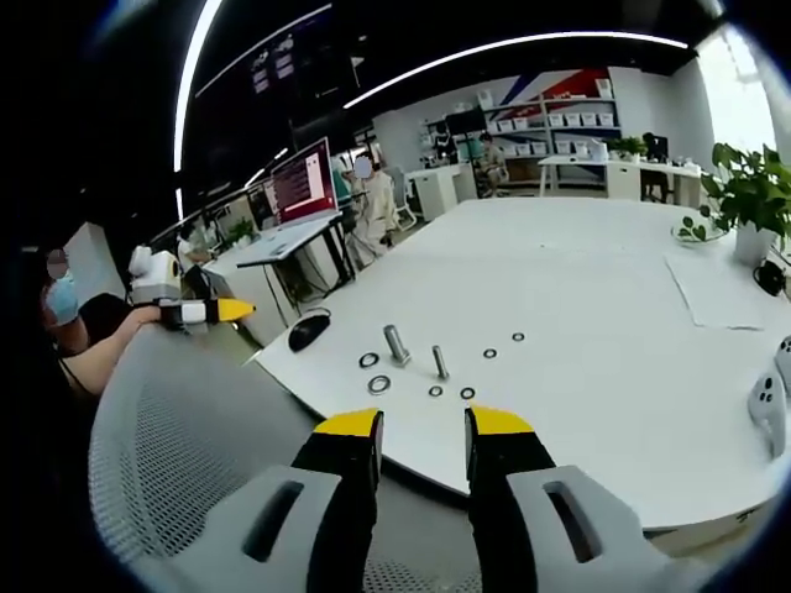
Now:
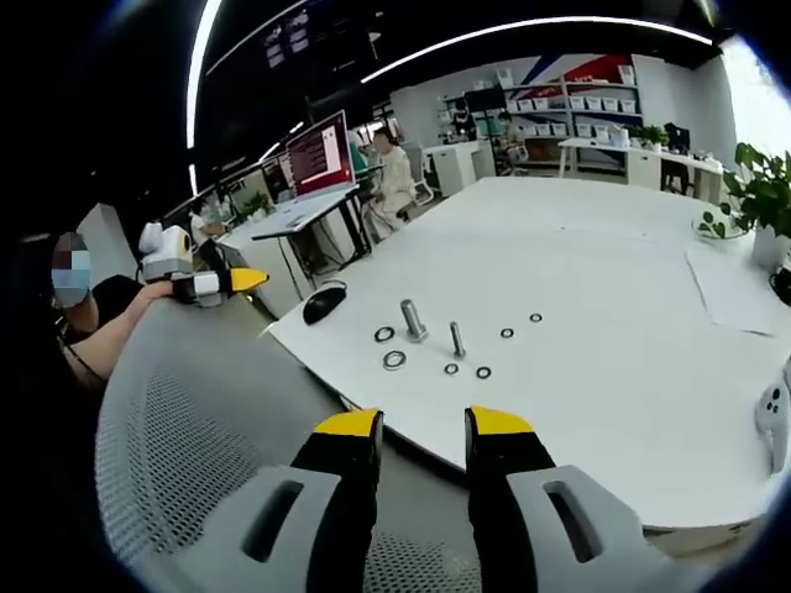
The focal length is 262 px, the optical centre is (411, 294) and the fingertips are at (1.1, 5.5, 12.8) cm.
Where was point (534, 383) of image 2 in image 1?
[519, 400]
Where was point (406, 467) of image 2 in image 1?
[397, 491]
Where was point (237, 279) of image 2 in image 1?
[224, 310]
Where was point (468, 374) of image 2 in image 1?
[453, 395]
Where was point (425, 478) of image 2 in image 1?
[417, 501]
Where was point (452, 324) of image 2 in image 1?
[435, 347]
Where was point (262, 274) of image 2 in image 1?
[248, 306]
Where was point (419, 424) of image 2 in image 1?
[409, 448]
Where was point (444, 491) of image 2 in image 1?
[436, 512]
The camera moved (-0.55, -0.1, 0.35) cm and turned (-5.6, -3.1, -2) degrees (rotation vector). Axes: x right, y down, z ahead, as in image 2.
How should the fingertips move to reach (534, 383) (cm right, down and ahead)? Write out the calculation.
Match in image 1: (519, 400)
Lens distortion: too large to triangulate
Depth ≈ 27.5 cm
Right of the camera ≈ 14.7 cm
Down from the camera ≈ 10.7 cm
From the fingertips = (right, down, depth) - fingertips = (14.7, 10.7, 27.5) - (1.1, 5.5, 12.8) = (13.6, 5.2, 14.7) cm
Between the fingers? no
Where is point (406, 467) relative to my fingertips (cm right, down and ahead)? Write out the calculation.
Match in image 1: (397, 491)
Lens distortion: too large to triangulate
Depth ≈ 24.3 cm
Right of the camera ≈ -0.6 cm
Down from the camera ≈ 19.2 cm
From the fingertips = (right, down, depth) - fingertips = (-0.6, 19.2, 24.3) - (1.1, 5.5, 12.8) = (-1.7, 13.7, 11.5) cm
Between the fingers? no
